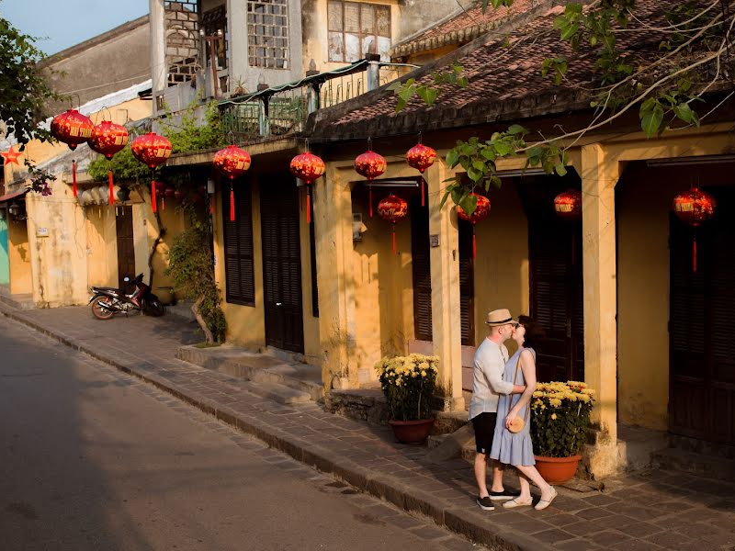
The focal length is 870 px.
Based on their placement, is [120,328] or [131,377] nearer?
[131,377]

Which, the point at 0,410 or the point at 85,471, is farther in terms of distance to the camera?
the point at 0,410

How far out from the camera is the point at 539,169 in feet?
31.4

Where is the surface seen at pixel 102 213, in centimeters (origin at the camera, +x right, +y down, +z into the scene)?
(-800, -187, 2611)

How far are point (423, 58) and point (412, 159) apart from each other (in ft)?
23.3

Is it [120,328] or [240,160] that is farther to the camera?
[120,328]

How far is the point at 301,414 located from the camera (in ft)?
38.4

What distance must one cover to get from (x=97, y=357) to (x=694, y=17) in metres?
13.4

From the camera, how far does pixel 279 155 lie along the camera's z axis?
42.6 feet

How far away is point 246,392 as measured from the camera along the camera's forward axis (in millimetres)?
13172

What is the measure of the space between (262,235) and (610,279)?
8.55m

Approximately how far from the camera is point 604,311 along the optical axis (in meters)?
8.15

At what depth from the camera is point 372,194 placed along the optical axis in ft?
41.4

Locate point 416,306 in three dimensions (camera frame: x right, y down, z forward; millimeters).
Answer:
(734, 460, 12922)

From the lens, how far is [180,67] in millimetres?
17828

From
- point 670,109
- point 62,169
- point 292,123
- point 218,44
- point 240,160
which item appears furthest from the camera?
point 62,169

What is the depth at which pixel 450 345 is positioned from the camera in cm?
1005

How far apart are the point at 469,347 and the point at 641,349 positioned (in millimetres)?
2903

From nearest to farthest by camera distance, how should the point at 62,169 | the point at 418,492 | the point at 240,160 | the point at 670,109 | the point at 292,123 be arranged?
1. the point at 670,109
2. the point at 418,492
3. the point at 240,160
4. the point at 292,123
5. the point at 62,169

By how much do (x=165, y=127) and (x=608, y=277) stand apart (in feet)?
34.6

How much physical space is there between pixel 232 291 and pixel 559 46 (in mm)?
8757

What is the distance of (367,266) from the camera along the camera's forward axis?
41.9 feet

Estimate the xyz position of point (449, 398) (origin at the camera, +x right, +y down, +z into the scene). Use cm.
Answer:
(96, 143, 1007)
